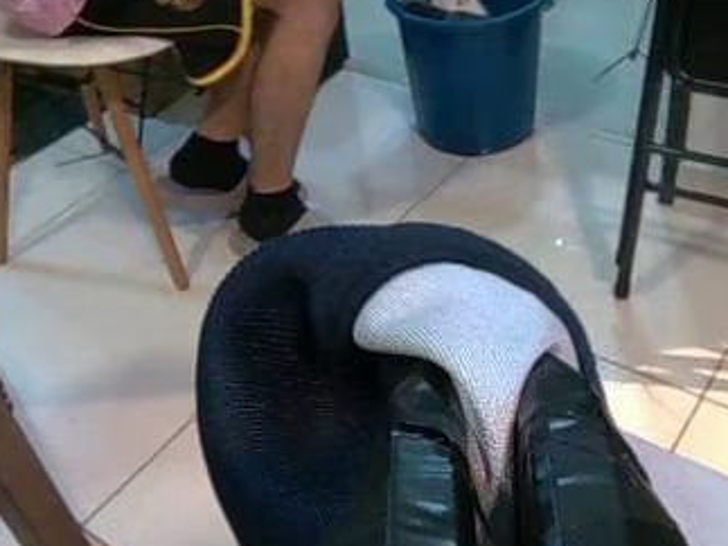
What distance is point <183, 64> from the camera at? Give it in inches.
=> 46.6
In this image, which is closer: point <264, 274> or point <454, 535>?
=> point <454, 535>
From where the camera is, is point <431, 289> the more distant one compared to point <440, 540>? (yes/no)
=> Yes.
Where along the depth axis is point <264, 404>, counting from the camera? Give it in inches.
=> 4.6
